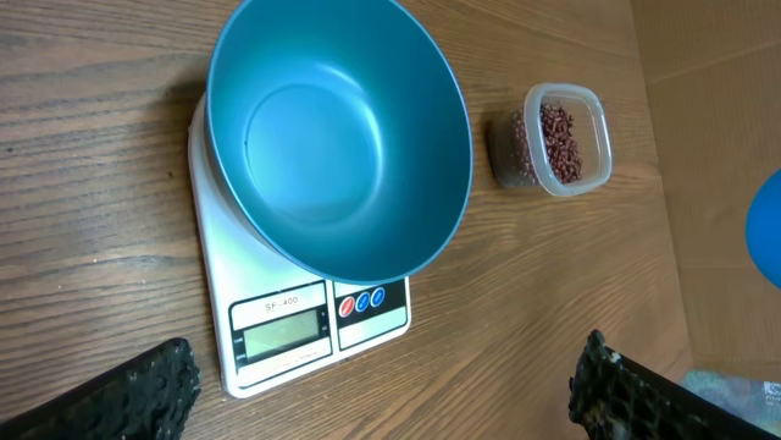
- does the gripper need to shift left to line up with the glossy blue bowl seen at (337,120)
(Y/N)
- Y
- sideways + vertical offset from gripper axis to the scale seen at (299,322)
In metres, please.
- The gripper should go 0.062 meters to the left and 0.106 meters down.
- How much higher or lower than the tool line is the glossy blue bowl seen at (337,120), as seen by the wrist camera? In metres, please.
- Estimate: 0.014 meters up.
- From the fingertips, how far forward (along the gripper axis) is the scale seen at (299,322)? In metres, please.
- About 0.139 meters along the axis.
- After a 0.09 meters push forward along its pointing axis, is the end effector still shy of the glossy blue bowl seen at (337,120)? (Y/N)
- Y
